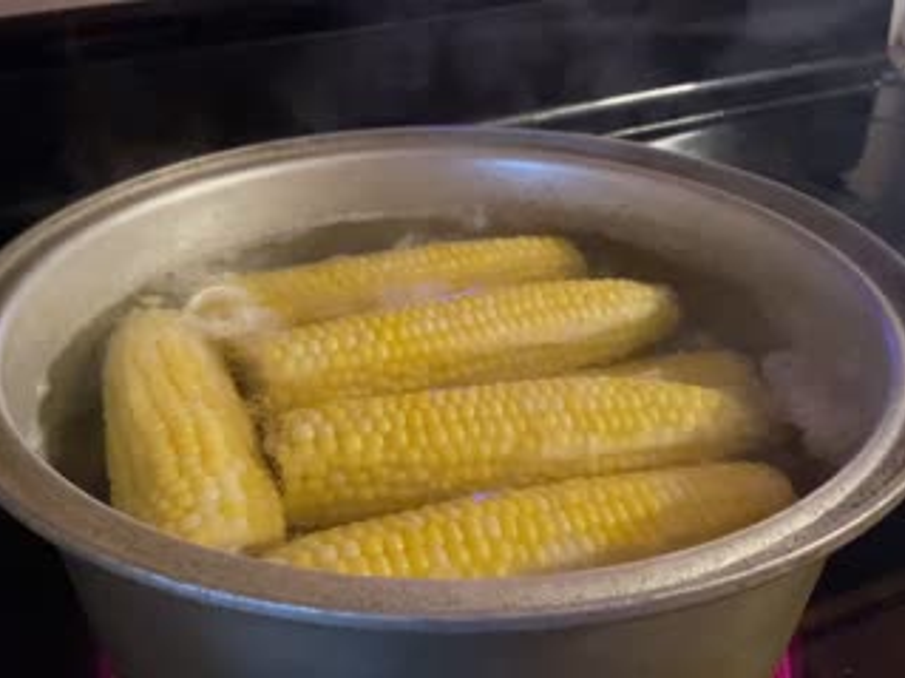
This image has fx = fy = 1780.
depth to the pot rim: 19.7 inches
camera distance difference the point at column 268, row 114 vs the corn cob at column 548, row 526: 9.8 inches
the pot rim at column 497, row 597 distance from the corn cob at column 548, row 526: 4.1 inches
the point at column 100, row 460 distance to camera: 26.2 inches
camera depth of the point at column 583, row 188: 30.0 inches
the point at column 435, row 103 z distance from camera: 35.4 inches
